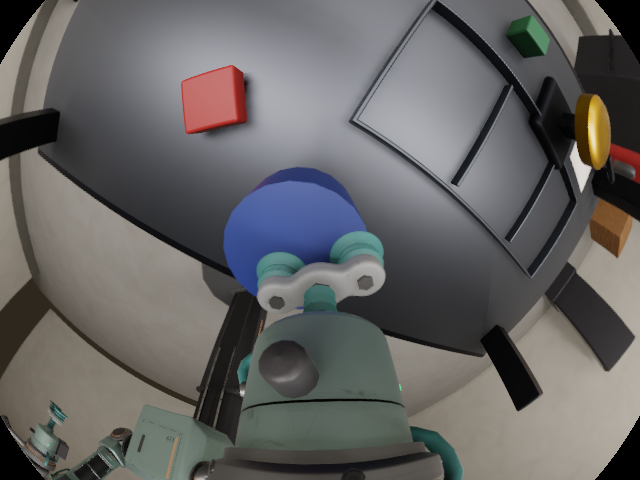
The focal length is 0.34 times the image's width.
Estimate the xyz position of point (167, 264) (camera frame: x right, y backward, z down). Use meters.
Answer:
(-1.224, -1.466, 0.197)

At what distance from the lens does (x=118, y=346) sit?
2.246 meters

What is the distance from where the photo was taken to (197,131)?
262 millimetres

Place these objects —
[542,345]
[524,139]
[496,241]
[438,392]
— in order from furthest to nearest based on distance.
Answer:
[438,392]
[542,345]
[496,241]
[524,139]

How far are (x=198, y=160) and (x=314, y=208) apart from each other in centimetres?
31.7

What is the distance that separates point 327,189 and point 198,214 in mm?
349

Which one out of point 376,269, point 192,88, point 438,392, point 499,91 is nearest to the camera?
point 376,269

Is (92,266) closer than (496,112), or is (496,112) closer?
(496,112)

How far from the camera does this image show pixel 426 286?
0.461 m

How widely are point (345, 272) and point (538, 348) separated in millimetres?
4235

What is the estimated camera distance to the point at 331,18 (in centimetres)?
21.9

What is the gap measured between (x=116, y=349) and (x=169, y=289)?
9.122 feet

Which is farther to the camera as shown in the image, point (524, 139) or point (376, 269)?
point (524, 139)

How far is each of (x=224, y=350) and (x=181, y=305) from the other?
1.184 meters

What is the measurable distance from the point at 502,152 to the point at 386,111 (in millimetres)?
268

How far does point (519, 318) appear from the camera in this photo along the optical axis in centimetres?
57.7

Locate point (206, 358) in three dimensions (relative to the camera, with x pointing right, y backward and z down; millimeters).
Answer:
(-1334, -2087, 1392)

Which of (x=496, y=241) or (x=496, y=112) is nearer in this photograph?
(x=496, y=112)

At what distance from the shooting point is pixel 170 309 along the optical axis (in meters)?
1.709

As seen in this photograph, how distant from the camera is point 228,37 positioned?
226 mm

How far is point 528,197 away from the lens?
0.356 meters

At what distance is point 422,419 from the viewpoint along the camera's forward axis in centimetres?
314.1

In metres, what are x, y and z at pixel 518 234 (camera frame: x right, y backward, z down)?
(0.509, -0.402, -0.014)
